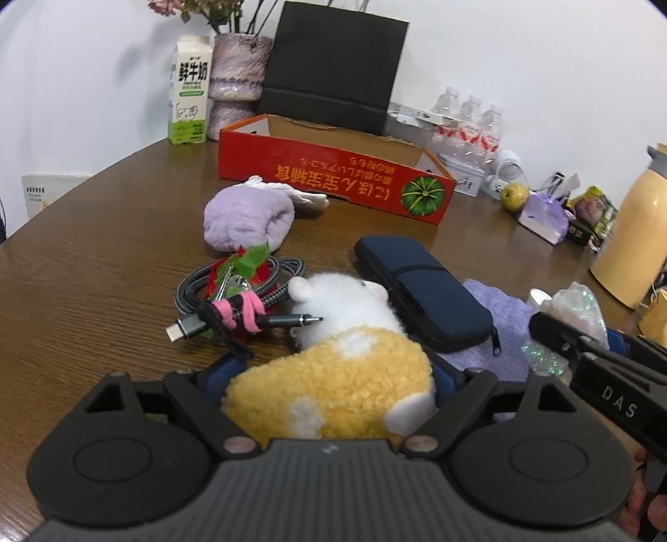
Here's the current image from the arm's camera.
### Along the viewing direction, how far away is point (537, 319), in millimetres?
Roughly 163 mm

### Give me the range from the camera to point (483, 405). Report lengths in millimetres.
Roughly 77 mm

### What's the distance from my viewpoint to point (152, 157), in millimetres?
Roughly 448 mm

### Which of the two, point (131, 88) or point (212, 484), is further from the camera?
Point (131, 88)

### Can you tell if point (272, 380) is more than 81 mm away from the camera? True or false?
True

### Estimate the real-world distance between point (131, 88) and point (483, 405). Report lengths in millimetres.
Roughly 935 mm

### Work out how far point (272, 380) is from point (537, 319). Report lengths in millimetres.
Roughly 160 mm

